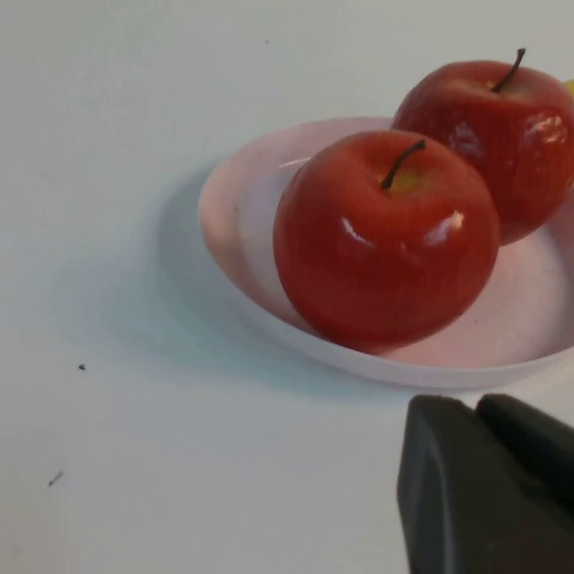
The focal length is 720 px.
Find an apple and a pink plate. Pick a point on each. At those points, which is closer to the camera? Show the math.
Apple: at (386, 226), depth ≈ 23.6 cm
Pink plate: at (517, 331), depth ≈ 29.3 cm
Compare the depths: 23.6 < 29.3
Closer: apple
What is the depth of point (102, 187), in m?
0.367
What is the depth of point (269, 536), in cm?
22.6
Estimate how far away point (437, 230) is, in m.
0.234
